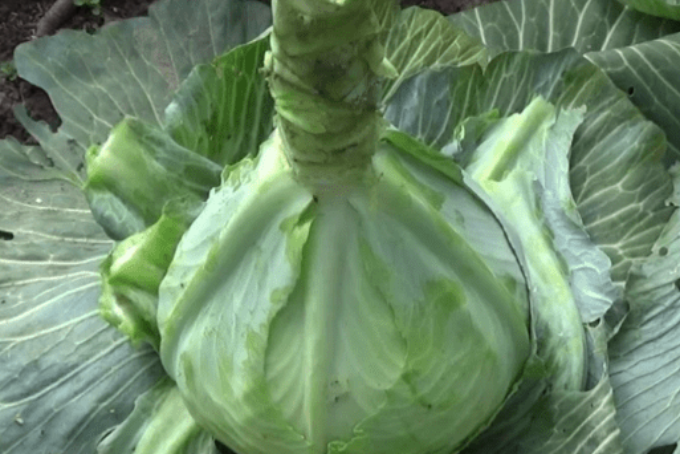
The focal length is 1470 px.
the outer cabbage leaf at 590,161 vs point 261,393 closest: Point 261,393.
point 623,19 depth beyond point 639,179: 120 mm.
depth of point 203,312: 645 mm.
